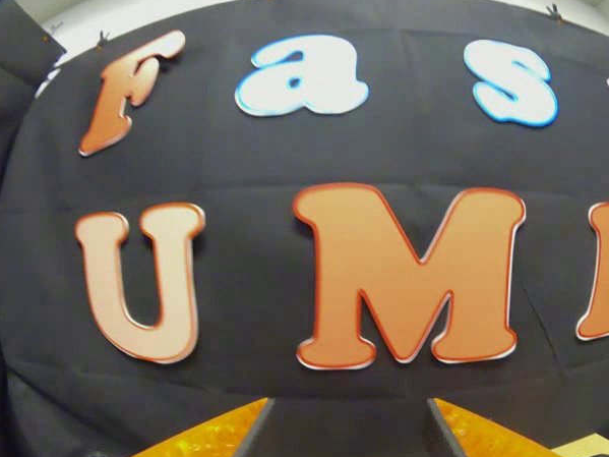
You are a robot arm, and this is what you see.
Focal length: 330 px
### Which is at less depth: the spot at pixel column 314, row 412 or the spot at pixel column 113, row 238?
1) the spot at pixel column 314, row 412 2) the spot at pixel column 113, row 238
1) the spot at pixel column 314, row 412

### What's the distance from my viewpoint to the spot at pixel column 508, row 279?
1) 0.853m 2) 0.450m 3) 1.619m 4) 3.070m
2) 0.450m

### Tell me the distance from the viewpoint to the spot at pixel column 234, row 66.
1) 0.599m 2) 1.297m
1) 0.599m

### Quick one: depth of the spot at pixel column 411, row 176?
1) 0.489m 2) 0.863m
1) 0.489m

